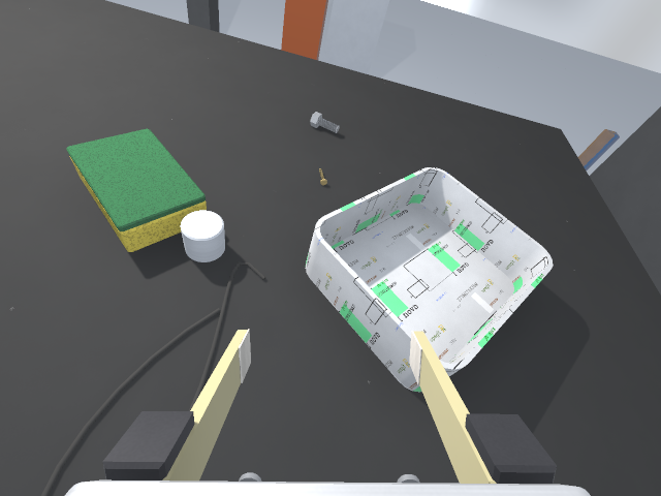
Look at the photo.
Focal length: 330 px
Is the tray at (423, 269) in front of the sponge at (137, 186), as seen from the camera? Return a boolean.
false
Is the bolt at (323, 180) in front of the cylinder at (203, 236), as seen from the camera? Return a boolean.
false
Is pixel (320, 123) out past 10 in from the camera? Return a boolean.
true
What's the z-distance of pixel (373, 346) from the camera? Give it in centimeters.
24.6 cm
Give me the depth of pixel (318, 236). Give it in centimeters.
24.3 cm
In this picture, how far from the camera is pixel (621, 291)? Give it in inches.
13.7 in
